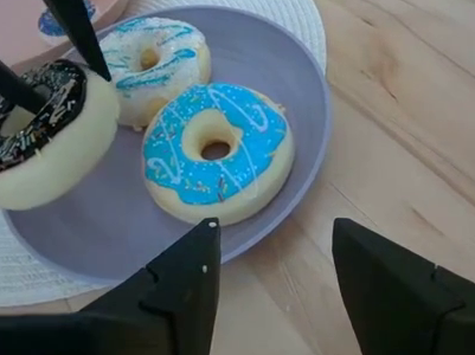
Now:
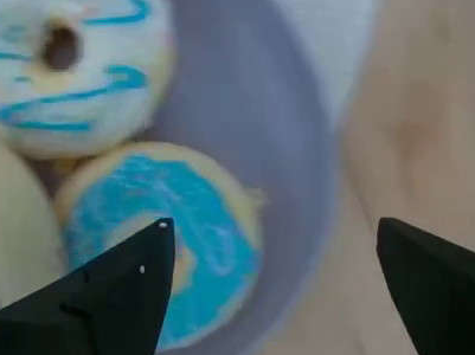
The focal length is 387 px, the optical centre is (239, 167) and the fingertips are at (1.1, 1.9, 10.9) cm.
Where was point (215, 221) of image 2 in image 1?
[250, 102]
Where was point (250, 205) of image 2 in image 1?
[274, 103]
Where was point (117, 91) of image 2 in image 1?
[181, 60]
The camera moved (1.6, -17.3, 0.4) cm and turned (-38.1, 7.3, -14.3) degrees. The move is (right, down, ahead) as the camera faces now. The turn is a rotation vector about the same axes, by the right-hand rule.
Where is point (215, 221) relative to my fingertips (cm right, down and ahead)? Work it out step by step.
In image 1: (250, 102)
Lens distortion: small
Corrected for the turn = (250, 102) rotated by (38.1, -7.3, 14.3) degrees = (259, -254)
Shift in y = -254 − 221 = -475 px
Pixels from centre = -254 − 167 = -421 px
Depth = (focal length × move down − pixels from centre × move ahead) / shift = (387 × (-17.3) − (-421) × 0.4) / (-475) = (-6695.1 − (-168.4)) / (-475) = -6526.7 / (-475) = 13.7 cm
Right of the camera = (x − centre x) × depth / focal length = (215 − 239) × 13.7 / 387 = -0.8 cm
Down from the camera = (y − centre y) × depth / focal length = (221 − 167) × 13.7 / 387 = 1.9 cm
Offset = (right, down, depth) − fingertips = (-0.8, 1.9, 13.7) − (1.1, 1.9, 10.9) = (-1.9, 0.0, 2.8) cm
Between the fingers? no
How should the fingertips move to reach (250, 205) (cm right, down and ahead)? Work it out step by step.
In image 1: (274, 103)
Lens distortion: small
Corrected for the turn = (274, 103) rotated by (38.1, -7.3, 14.3) degrees = (291, -238)
Shift in y = -238 − 205 = -443 px
Pixels from centre = -238 − 167 = -405 px
Depth = (focal length × move down − pixels from centre × move ahead) / shift = (387 × (-17.3) − (-405) × 0.4) / (-443) = (-6695.1 − (-162)) / (-443) = -6533.1 / (-443) = 14.7 cm
Right of the camera = (x − centre x) × depth / focal length = (250 − 239) × 14.7 / 387 = 0.4 cm
Down from the camera = (y − centre y) × depth / focal length = (205 − 167) × 14.7 / 387 = 1.4 cm
Offset = (right, down, depth) − fingertips = (0.4, 1.4, 14.7) − (1.1, 1.9, 10.9) = (-0.7, -0.5, 3.8) cm
Between the fingers? no
